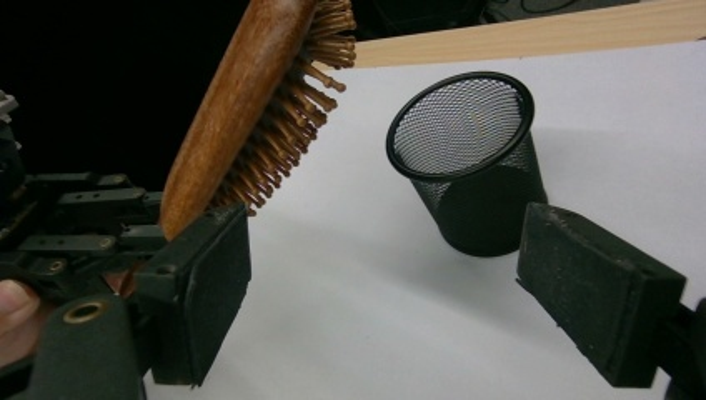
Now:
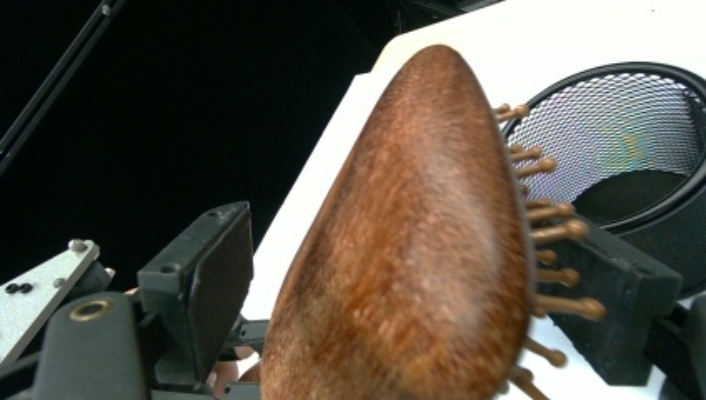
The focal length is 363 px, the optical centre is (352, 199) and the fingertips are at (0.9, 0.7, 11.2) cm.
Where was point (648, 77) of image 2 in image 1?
[497, 83]
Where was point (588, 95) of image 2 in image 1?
[458, 91]
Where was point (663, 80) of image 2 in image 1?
[505, 86]
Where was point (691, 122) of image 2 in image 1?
[518, 116]
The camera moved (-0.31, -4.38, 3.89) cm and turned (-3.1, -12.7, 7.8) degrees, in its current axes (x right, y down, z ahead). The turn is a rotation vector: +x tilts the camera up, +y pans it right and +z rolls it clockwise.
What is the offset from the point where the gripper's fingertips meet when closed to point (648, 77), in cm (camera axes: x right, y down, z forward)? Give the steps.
In image 1: (497, 83)
Lens distortion: small
Without the rotation = (497, 83) rotated by (3.1, 12.7, -7.8) degrees = (583, 18)
Shift in x = 583 − 648 = -65 px
Pixels from centre = 583 − 352 = 231 px
Depth = (focal length × move right − pixels from centre × move ahead) / shift = (363 × (-0.31) − 231 × 3.89) / (-65) = (-112.53 − 898.59) / (-65) = -1011.12 / (-65) = 15.6 cm
Right of the camera ≈ 12.9 cm
Down from the camera ≈ -5.3 cm
Offset = (right, down, depth) − fingertips = (12.9, -5.3, 15.6) − (0.9, 0.7, 11.2) = (12.0, -6.0, 4.4) cm
Would the fingertips close on that exact spot? no
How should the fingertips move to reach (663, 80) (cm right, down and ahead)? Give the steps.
In image 1: (505, 86)
Lens distortion: small
Without the rotation = (505, 86) rotated by (3.1, 12.7, -7.8) degrees = (594, 19)
Shift in x = 594 − 663 = -69 px
Pixels from centre = 594 − 352 = 242 px
Depth = (focal length × move right − pixels from centre × move ahead) / shift = (363 × (-0.31) − 242 × 3.89) / (-69) = (-112.53 − 941.38) / (-69) = -1053.91 / (-69) = 15.3 cm
Right of the camera ≈ 13.3 cm
Down from the camera ≈ -5.0 cm
Offset = (right, down, depth) − fingertips = (13.3, -5.0, 15.3) − (0.9, 0.7, 11.2) = (12.4, -5.7, 4.1) cm
Would the fingertips close on that exact spot? no
